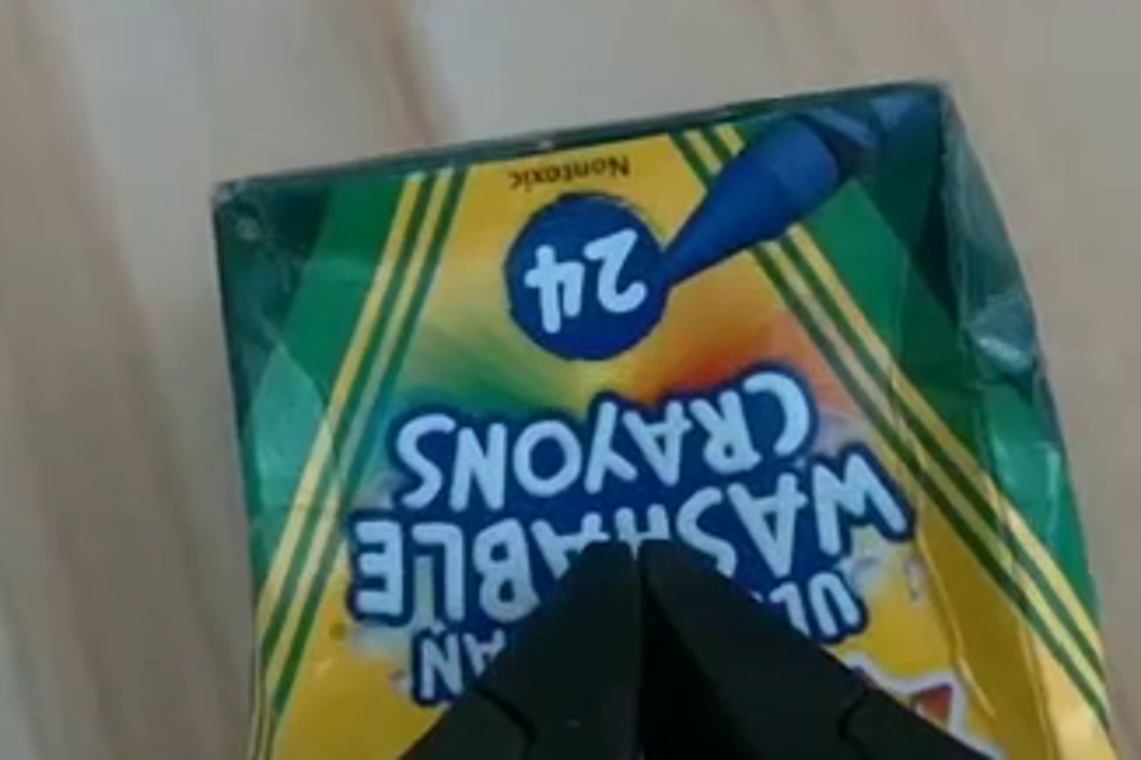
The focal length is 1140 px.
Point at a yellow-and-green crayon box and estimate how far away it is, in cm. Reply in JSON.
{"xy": [638, 330], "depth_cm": 9.7}
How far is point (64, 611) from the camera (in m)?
0.117
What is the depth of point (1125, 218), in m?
0.114
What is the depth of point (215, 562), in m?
0.116
